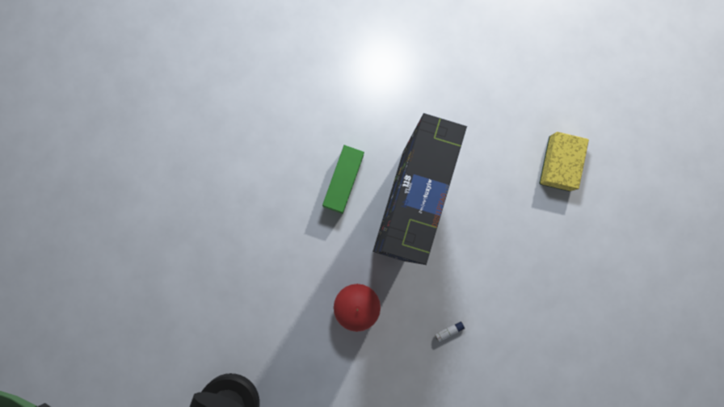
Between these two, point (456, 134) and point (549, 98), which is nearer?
point (456, 134)

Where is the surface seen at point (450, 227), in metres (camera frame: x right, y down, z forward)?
(0.153, 0.041, 1.065)

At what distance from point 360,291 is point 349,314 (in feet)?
0.137

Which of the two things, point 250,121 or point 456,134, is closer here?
point 456,134

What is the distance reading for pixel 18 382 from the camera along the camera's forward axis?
40.51 inches

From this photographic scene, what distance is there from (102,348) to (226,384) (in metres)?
0.226

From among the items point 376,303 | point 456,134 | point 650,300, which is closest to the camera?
point 456,134

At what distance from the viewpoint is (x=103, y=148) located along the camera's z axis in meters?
1.063

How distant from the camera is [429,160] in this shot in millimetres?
770

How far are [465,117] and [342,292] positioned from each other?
0.374 meters

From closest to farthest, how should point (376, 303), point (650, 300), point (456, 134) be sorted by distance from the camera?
point (456, 134) → point (376, 303) → point (650, 300)

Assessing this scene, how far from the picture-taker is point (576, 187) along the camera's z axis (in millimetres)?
1035

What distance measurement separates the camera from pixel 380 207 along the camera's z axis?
1.065m

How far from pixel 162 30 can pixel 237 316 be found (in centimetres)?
51.7

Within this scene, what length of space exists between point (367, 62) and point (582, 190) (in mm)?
439

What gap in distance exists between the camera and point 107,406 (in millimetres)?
1029

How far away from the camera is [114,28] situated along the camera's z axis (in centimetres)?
108.0

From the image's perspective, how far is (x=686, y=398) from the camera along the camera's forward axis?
1050 millimetres

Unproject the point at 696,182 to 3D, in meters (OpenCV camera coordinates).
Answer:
(0.586, -0.036, 1.080)

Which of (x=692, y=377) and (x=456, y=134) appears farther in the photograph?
(x=692, y=377)

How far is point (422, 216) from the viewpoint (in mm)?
764

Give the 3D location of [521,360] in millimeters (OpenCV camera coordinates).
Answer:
(272, 268, 1049)

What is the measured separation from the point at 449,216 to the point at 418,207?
1.025 feet
